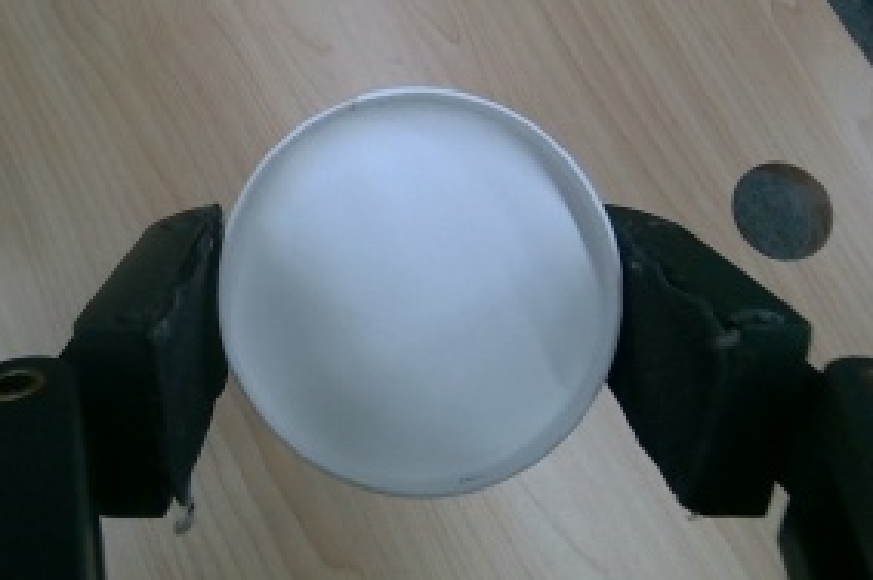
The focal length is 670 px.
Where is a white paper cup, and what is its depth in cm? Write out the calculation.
Position in the image: (421, 273)
Endpoints: (419, 91), (419, 495)
Size in pixels = 495 − 91 = 404 px
Actual size ≈ 5.3 cm
Depth = focal length × actual size / size in pixels = 670 × 5.3 / 404 = 8.8 cm
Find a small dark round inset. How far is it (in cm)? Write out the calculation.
Position in the image: (778, 198)
Endpoints: (735, 211), (831, 211)
Size in pixels = 831 − 735 = 96 px
Actual size ≈ 4.9 cm
Depth = focal length × actual size / size in pixels = 670 × 4.9 / 96 = 34.2 cm
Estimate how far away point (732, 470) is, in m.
0.073
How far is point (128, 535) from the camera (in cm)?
29.4
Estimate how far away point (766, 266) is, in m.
0.321
